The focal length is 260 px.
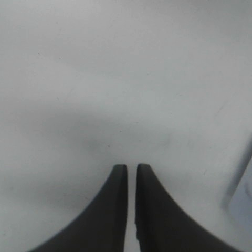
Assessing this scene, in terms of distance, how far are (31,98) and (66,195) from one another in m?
0.103

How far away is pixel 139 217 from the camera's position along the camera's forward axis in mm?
106

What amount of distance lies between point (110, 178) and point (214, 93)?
19.8cm

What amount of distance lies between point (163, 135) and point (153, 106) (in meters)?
0.032

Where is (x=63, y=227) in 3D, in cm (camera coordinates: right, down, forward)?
(-6.4, 10.4, 27.7)

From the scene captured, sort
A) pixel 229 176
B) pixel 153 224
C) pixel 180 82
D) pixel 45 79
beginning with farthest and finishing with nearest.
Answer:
pixel 229 176 > pixel 180 82 > pixel 45 79 > pixel 153 224

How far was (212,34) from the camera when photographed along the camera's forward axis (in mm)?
248

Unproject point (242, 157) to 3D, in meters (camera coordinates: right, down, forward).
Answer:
(0.131, 0.036, 0.298)

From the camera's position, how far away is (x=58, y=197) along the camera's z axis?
266mm

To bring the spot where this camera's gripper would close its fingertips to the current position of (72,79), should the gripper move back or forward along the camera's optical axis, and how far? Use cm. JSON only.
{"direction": "forward", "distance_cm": 11.4}

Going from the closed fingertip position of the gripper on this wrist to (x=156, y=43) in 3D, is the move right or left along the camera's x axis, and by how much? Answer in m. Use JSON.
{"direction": "right", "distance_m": 0.026}

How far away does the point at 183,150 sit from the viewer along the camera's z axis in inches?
11.02

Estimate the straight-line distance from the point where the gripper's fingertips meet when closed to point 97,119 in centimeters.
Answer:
13.6

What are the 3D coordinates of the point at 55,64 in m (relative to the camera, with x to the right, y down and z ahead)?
(-0.061, -0.054, 0.228)

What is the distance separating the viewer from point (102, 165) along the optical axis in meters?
0.266

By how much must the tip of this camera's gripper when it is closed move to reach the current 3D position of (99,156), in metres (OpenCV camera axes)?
(-0.028, 0.004, 0.141)

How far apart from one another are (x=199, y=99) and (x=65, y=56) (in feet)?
0.450

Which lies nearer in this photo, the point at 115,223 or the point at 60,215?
the point at 115,223

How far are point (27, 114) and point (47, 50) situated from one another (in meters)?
0.060

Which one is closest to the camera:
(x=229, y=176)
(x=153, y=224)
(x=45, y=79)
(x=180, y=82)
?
(x=153, y=224)

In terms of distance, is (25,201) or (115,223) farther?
(25,201)

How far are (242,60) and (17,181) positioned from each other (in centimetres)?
25.0

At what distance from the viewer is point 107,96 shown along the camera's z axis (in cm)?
24.6

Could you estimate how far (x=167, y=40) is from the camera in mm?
241

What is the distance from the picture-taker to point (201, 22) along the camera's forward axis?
243mm

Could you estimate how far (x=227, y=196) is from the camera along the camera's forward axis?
0.309 m

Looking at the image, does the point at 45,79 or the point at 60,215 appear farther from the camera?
the point at 60,215
